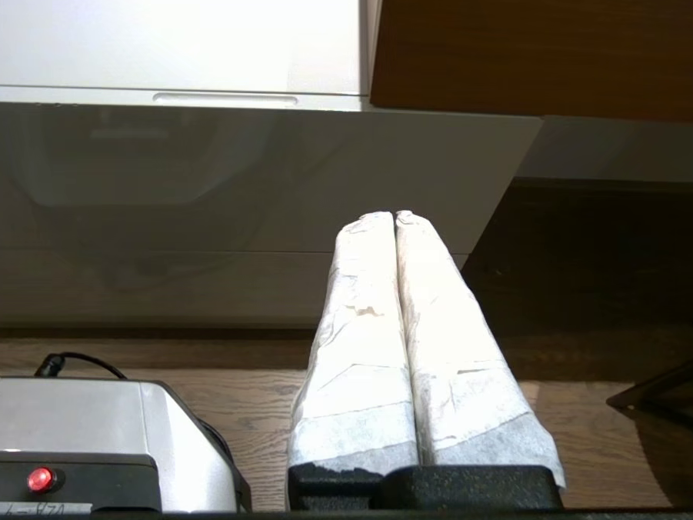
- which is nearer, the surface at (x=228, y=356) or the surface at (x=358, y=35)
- The surface at (x=358, y=35)
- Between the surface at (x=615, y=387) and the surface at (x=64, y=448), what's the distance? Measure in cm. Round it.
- 90 centimeters
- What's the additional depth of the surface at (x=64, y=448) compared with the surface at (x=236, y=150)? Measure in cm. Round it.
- 13 centimeters
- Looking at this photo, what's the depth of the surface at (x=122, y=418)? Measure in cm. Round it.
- 62 centimeters
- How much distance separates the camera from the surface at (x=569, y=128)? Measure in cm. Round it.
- 97 centimeters
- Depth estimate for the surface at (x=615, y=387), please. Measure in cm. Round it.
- 91 centimeters
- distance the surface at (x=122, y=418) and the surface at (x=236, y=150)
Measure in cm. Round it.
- 38 centimeters
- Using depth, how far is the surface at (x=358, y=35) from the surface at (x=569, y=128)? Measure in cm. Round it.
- 65 centimeters
